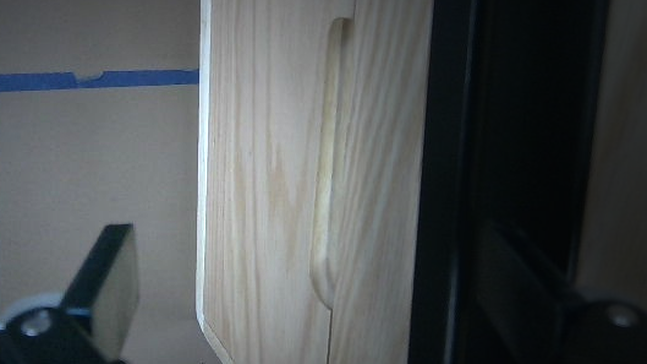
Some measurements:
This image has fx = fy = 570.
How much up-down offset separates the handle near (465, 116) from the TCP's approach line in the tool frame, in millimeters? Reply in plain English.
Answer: In the gripper's frame, the handle near (465, 116)'s up/down displacement from the approach line is 40 mm up.
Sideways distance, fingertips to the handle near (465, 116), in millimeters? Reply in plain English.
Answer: Relative to the jaws, the side-to-side position of the handle near (465, 116) is 35 mm to the right.
